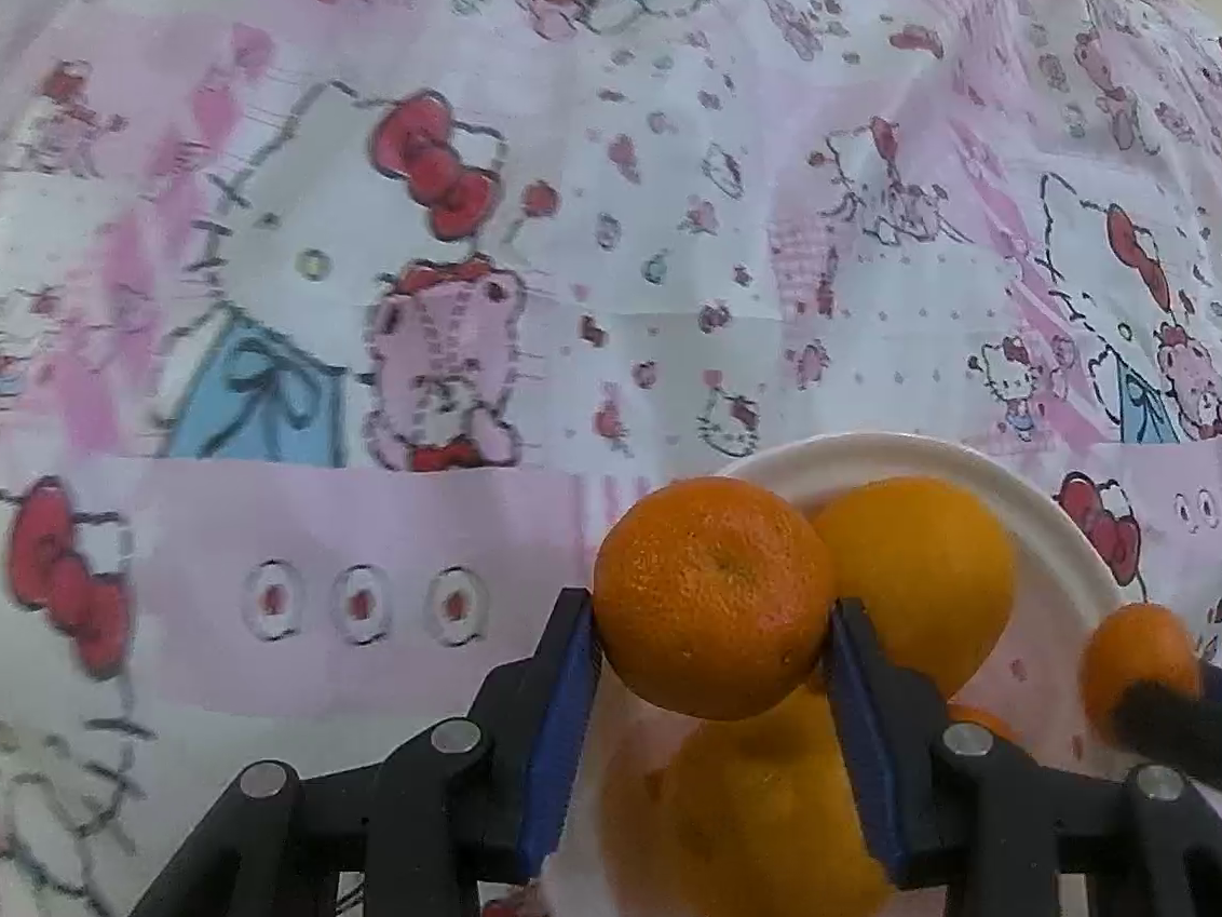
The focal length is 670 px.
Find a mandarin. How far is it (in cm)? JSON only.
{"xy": [714, 596], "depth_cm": 10.3}
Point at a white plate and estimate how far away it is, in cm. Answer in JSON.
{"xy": [1062, 529], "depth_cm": 19.7}
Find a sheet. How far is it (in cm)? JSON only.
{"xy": [382, 76], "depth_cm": 18.2}
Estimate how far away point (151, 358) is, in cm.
12.7
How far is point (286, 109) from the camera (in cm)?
16.6
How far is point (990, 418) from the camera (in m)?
0.22
